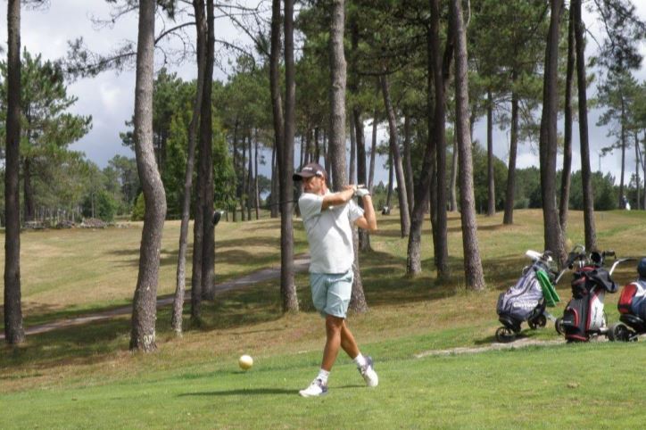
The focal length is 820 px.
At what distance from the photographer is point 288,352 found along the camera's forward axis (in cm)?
1571

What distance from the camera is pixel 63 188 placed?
63.6 m

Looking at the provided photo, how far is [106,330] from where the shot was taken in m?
22.8

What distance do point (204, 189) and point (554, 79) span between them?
10.4 metres

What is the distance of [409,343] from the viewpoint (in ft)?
46.6

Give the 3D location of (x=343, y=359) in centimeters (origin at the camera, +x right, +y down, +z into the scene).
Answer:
(34, 231, 1309)

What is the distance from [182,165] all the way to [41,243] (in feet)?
48.6

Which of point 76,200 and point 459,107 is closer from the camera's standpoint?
point 459,107

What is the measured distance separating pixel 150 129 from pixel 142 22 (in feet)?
8.09

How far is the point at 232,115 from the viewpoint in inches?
2598

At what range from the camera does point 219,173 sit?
6594 cm

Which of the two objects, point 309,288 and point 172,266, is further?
point 172,266

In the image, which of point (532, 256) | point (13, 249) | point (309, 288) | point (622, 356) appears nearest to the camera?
point (622, 356)

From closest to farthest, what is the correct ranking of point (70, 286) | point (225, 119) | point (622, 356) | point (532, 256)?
point (622, 356), point (532, 256), point (70, 286), point (225, 119)

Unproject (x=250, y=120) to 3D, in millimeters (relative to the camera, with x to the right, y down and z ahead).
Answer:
(-5810, -7520, 65375)

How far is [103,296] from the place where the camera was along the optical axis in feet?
107

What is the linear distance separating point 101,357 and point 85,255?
1223 inches

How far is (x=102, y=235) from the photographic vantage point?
60656 millimetres

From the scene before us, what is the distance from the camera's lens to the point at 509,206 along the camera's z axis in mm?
43594

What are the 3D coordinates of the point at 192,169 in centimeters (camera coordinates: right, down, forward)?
(-353, -122, 2209)

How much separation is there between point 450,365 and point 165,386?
3449 mm

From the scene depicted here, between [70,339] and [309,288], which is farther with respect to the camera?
[309,288]

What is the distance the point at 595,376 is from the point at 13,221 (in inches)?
685
